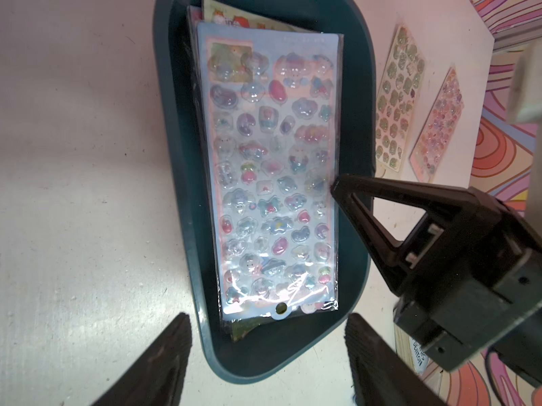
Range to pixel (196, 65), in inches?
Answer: about 5.4 inches
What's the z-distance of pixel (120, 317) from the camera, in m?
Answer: about 0.162 metres
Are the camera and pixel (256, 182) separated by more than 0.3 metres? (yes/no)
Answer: no
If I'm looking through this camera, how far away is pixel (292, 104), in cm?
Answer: about 16.1 centimetres
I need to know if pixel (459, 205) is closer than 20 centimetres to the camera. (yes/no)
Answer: yes
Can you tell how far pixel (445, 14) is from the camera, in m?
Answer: about 0.364 metres
